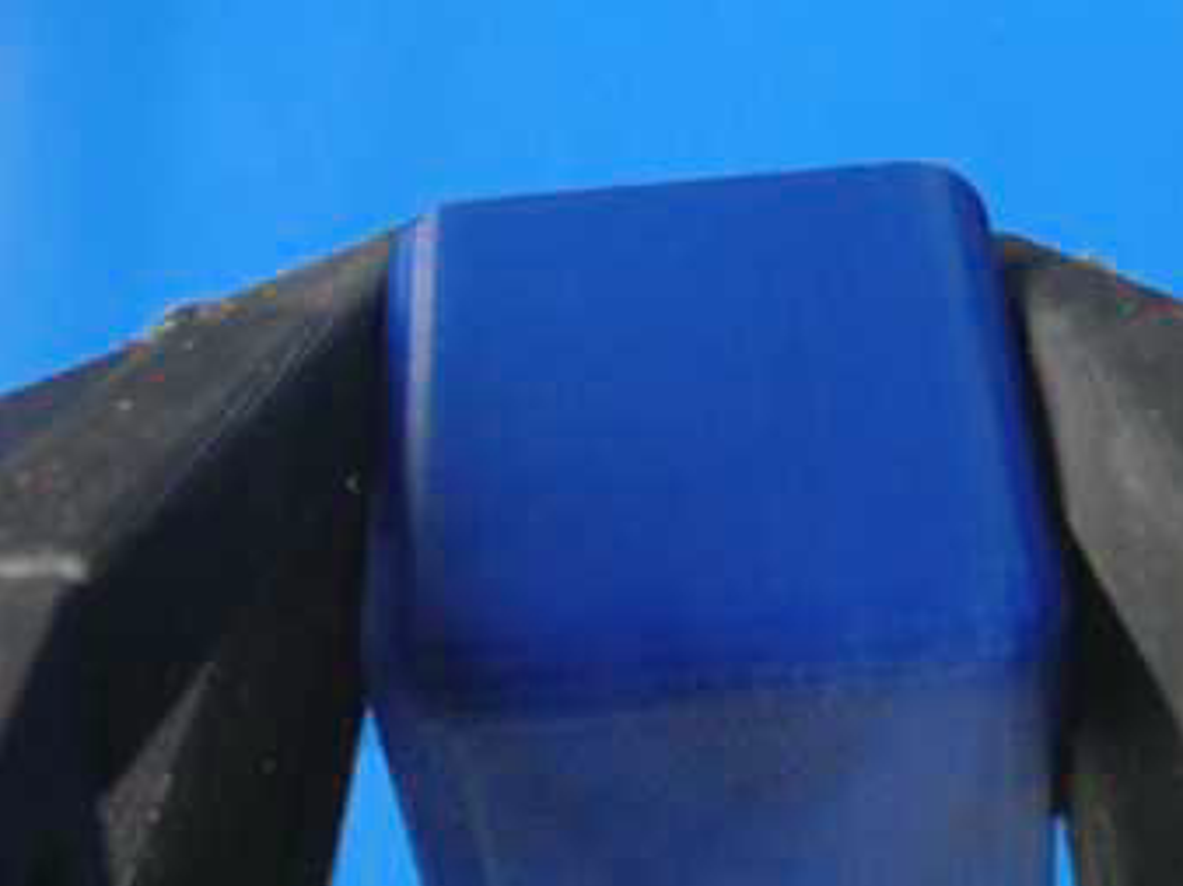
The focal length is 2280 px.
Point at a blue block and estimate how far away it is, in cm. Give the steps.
Position in the image: (712, 551)
Opposite edges: (369, 560), (1058, 560)
Size in pixels = 1058 - 369 = 689 px
Physical size ≈ 4.0 cm
Distance = focal length × physical size / size in pixels = 2280 × 4.0 / 689 = 13.2 cm
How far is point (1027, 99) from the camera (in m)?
0.43
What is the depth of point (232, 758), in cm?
12.2
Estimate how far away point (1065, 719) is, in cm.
13.4
